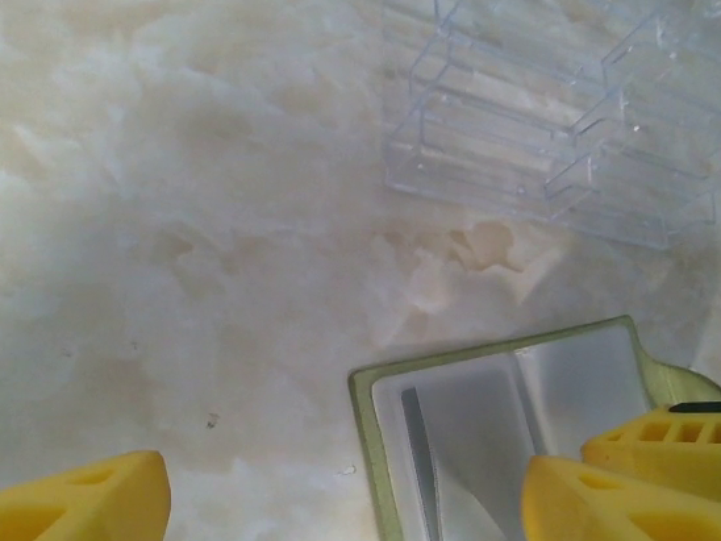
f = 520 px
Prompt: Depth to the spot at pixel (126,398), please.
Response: 6.8 inches

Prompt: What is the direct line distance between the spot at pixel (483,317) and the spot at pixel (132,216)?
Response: 6.3 inches

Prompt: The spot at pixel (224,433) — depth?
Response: 7.2 inches

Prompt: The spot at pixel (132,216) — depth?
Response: 7.4 inches

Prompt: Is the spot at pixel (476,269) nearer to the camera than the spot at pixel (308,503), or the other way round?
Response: The spot at pixel (308,503)

